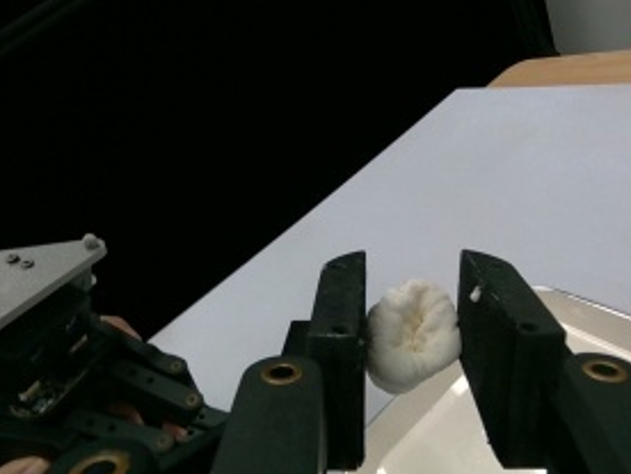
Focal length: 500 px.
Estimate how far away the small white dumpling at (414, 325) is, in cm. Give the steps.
Real span ≈ 1.9 cm
Edges: (414, 280), (414, 385)
Apparent span = 385 - 280 = 105 px
Depth = focal length × real span / apparent span = 500 × 1.9 / 105 = 9.0 cm
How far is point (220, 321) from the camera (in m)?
0.472
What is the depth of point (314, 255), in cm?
47.8
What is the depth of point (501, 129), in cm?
47.4
